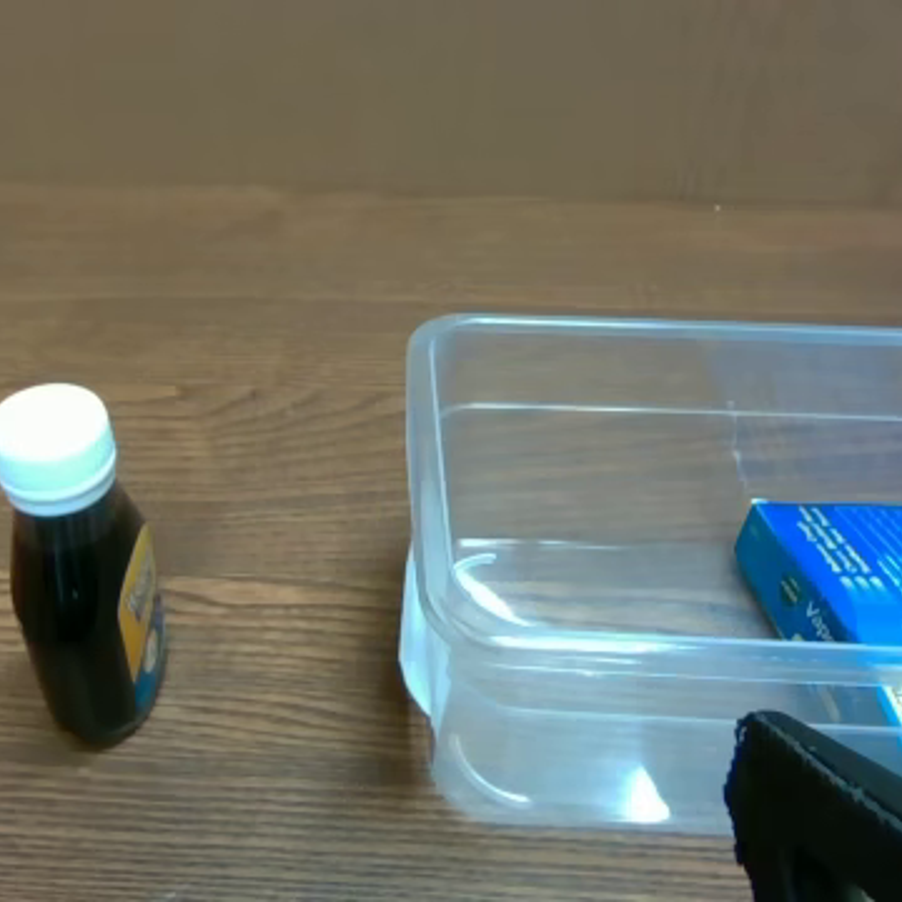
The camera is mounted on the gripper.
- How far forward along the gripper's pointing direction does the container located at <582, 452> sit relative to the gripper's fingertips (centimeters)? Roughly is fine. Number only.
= 21
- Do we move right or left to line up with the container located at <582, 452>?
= right
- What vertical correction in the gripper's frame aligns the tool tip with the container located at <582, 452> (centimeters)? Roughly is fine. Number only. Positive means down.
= 7
